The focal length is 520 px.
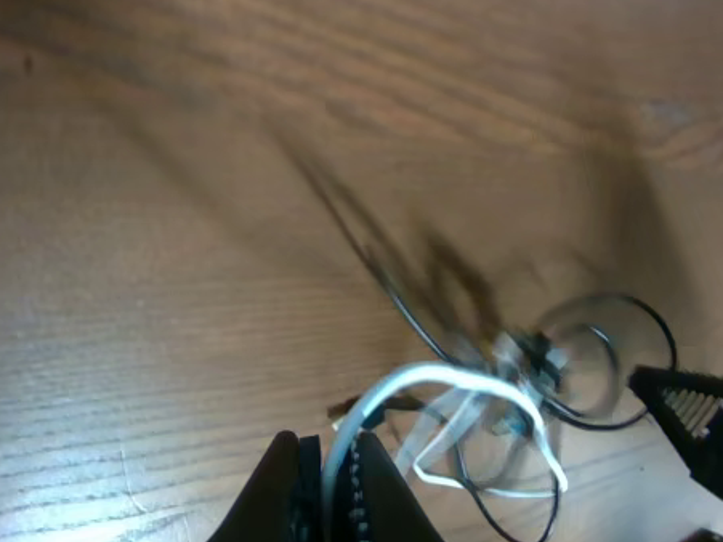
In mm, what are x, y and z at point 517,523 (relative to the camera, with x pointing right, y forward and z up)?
(113, 383, -184)

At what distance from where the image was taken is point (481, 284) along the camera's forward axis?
0.340 meters

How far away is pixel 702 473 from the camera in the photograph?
306 millimetres

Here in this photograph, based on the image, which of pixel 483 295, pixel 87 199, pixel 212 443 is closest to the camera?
pixel 87 199

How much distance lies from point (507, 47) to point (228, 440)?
0.944 ft

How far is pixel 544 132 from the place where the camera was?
0.366 m

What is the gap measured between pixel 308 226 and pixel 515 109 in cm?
17.4

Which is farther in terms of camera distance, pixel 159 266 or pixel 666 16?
pixel 666 16

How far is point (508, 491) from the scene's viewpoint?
1.226ft

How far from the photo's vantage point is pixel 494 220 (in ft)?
1.123

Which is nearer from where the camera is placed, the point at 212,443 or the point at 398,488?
the point at 398,488

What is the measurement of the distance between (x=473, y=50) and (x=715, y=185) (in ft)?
1.167

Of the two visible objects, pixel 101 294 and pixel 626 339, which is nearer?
pixel 101 294

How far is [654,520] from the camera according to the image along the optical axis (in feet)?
1.683

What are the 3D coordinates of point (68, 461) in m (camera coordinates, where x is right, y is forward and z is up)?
(-0.119, 0.201, -0.077)

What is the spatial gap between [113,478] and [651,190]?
1.503 feet

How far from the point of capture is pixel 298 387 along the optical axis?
0.866 ft

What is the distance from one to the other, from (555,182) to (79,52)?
307 millimetres

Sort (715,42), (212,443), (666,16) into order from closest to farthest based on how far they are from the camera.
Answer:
(212,443) < (666,16) < (715,42)

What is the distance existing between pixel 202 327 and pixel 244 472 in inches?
2.99

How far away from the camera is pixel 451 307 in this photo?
325 mm

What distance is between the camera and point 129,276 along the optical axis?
211mm

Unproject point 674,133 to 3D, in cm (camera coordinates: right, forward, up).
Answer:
(27.5, 47.6, 12.1)
